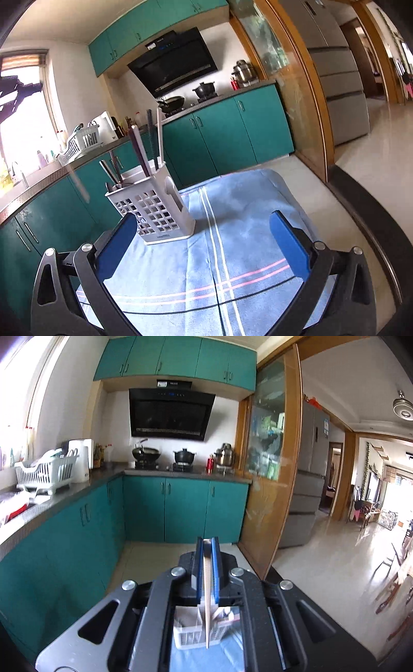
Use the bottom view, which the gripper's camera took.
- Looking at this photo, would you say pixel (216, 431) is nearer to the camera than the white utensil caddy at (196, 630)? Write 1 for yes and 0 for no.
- 0
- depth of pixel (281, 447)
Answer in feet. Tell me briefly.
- It's about 3.7ft away.
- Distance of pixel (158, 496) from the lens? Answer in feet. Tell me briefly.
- The depth is 4.8ft.
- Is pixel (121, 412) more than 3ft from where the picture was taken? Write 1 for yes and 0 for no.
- 1
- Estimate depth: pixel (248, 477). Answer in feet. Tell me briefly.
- 5.6ft, roughly.
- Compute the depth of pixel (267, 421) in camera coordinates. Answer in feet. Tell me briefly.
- About 4.3ft.
